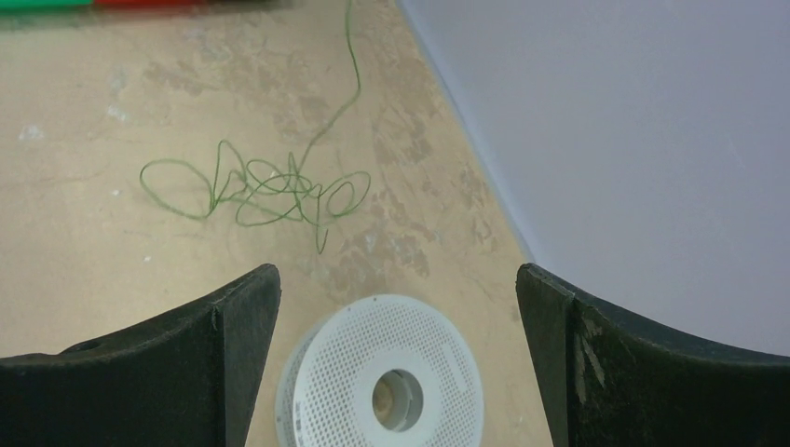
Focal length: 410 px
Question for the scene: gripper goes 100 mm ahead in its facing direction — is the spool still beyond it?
no
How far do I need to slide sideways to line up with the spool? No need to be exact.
left 21 mm
